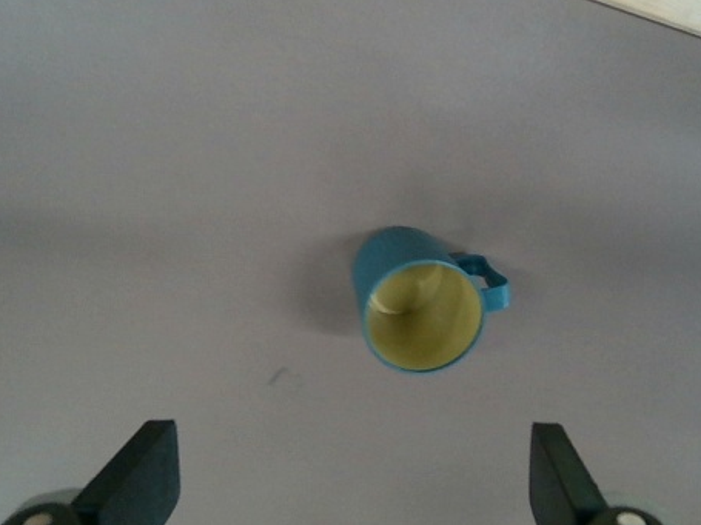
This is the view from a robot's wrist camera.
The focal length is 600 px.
Where along the depth axis is the cup at (421, 313), counting from the camera?

48.1 cm

From this vantage point, how far off is pixel (91, 474)?

51.3 cm

Could you work out the distance between the cup at (421, 313) and pixel (28, 357)?

30.5 cm

Where along the depth axis is pixel (544, 341), counting from the camera?

51.8 cm

Estimate the real-world distance between pixel (254, 207) and pixel (572, 202).

25.7 cm

Give the depth of pixel (254, 207) relative to the camera.

45.7 cm

Estimate, in the real 3D scene, the distance from pixel (355, 505) to pixel (544, 341).

22.5 cm

